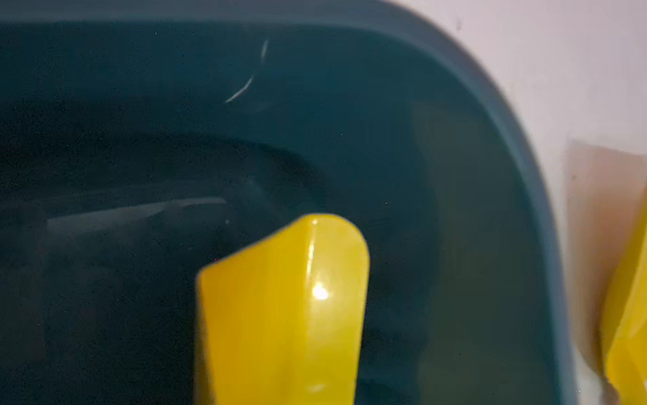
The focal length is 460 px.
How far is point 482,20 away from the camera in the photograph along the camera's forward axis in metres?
0.210

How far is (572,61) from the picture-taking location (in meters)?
0.245

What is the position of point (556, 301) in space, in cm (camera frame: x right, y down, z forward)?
(4.5, 1.9, 10.7)

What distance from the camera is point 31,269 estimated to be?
0.318 ft

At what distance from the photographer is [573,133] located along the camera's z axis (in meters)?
0.242

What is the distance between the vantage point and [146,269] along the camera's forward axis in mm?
115

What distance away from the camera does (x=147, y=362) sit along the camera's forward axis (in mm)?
113

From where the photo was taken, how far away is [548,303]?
0.105m

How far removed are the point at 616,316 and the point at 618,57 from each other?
115mm

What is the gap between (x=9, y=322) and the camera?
0.305 feet

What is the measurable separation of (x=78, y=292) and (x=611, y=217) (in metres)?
0.243

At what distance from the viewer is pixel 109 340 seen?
107 mm

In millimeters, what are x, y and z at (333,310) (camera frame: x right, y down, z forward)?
(2, 26, 123)

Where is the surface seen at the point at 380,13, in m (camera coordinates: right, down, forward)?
(0.008, -0.027, 0.079)
